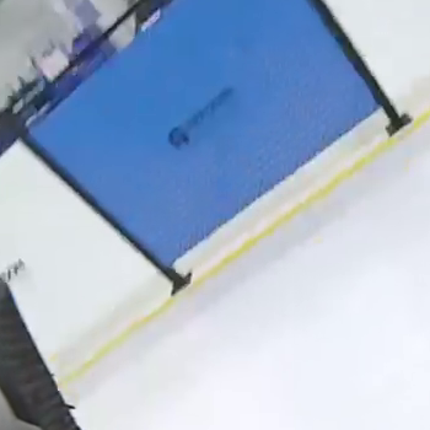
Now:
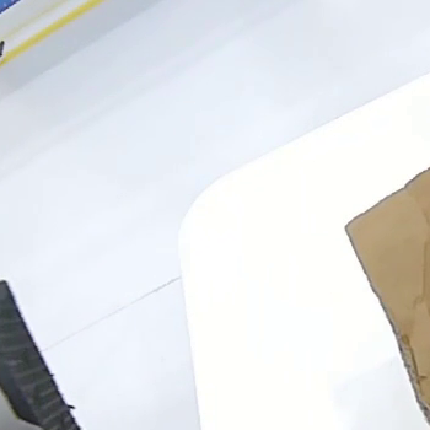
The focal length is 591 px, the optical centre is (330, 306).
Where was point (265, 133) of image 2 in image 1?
[415, 352]
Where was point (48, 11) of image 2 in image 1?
[225, 244]
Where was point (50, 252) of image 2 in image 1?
out of view
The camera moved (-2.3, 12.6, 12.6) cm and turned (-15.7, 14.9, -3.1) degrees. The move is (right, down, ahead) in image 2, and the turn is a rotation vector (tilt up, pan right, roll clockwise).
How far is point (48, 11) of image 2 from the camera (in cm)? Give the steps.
Match in image 1: (225, 244)
Lens distortion: too large to triangulate
Depth ≈ 257.2 cm
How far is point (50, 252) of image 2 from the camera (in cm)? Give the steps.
Match in image 1: out of view, so can't triangulate
Depth ≈ 165.0 cm
